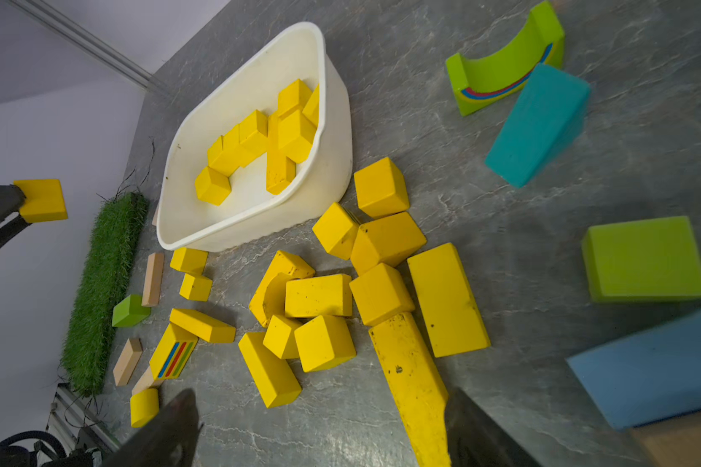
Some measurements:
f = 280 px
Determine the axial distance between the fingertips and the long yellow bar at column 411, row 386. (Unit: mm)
Something like 58 millimetres.

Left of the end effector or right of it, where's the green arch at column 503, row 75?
I'd say right.

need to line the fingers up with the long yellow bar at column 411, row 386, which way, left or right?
The answer is right.

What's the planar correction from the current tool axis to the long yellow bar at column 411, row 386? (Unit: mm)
It's 56 millimetres right and 62 millimetres down in the gripper's frame.

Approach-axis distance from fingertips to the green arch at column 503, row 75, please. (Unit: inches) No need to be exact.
6 inches from the fingertips.

